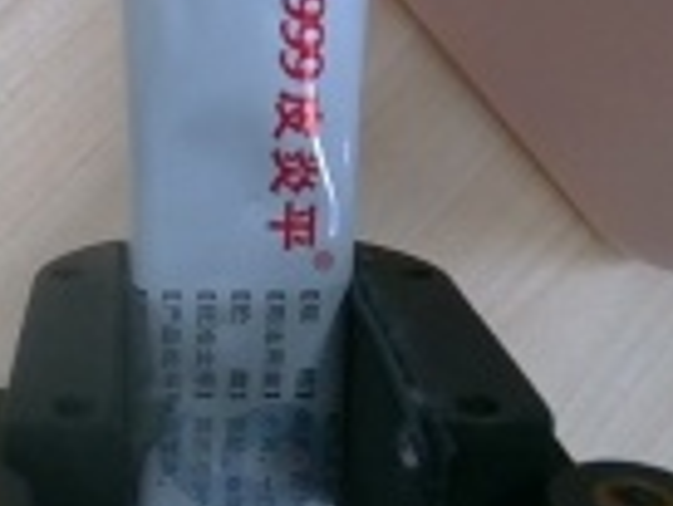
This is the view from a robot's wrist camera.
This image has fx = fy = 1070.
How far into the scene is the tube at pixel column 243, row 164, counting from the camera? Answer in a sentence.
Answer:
The distance from the camera to the tube at pixel column 243, row 164 is 93 millimetres.
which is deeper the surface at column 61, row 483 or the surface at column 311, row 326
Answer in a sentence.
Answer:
Comparing the surface at column 61, row 483 with the surface at column 311, row 326, the object at greater depth is the surface at column 311, row 326.
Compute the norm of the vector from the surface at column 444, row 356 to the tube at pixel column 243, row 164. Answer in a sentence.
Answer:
The direct distance between the surface at column 444, row 356 and the tube at pixel column 243, row 164 works out to 24 millimetres.
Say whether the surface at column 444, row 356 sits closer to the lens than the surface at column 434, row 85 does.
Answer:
Yes.
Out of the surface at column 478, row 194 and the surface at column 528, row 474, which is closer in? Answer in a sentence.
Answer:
Of the surface at column 478, row 194 and the surface at column 528, row 474, nearest the camera position is the surface at column 528, row 474.
